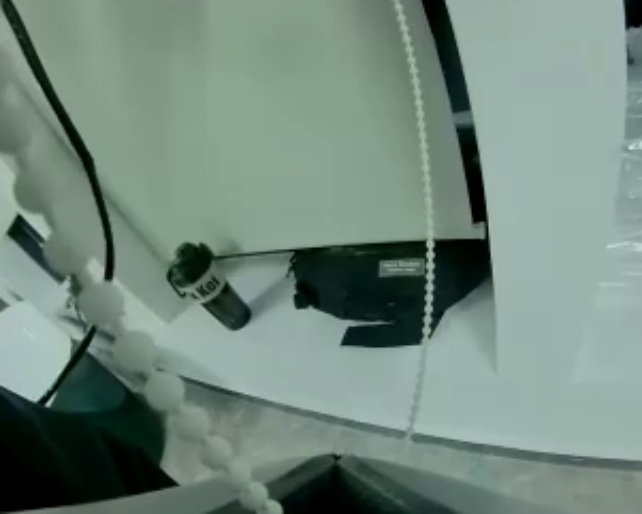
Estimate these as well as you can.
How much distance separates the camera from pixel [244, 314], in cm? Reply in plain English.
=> 62.8 centimetres from the camera.
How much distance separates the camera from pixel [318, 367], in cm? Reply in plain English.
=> 49.8 centimetres from the camera.
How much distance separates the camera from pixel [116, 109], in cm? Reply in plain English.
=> 48.2 centimetres from the camera.
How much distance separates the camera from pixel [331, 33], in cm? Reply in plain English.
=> 31.8 centimetres from the camera.
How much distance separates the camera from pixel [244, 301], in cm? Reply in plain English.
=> 64.0 centimetres from the camera.
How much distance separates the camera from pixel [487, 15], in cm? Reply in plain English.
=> 13.0 centimetres from the camera.
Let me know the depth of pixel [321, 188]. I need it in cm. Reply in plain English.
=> It's roughly 46.7 centimetres from the lens.
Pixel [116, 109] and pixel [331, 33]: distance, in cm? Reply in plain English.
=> Best guess: 38.8 centimetres.
